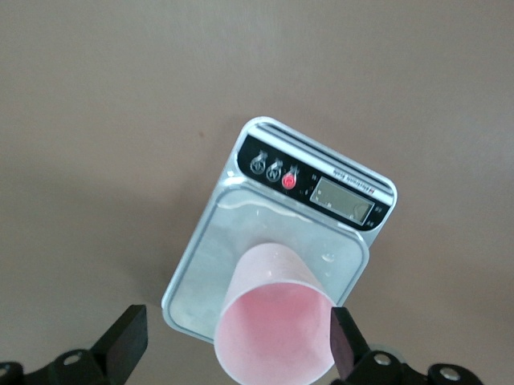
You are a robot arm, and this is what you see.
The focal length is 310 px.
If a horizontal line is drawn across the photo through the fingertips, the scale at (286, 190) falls above it.
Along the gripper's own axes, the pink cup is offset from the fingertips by 3 centimeters to the right, 5 centimeters down and 3 centimeters forward.
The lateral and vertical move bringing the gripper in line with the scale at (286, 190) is 3 centimeters to the right and 6 centimeters up.
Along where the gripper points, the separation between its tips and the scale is 10 centimeters.
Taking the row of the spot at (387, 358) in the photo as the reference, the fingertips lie above it.
